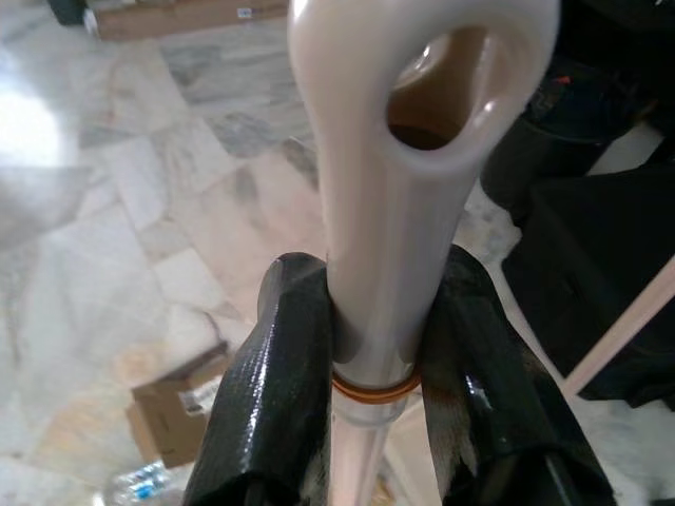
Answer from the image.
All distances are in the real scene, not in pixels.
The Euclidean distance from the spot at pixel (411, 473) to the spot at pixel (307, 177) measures 29.0 inches.
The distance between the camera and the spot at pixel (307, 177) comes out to 44.9 inches.
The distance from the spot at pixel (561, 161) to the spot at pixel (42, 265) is 46.5 inches.
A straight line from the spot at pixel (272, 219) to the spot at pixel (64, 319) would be 19.7 inches long.
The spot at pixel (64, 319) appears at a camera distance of 35.9 inches.
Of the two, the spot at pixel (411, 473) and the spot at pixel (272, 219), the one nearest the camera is the spot at pixel (411, 473).
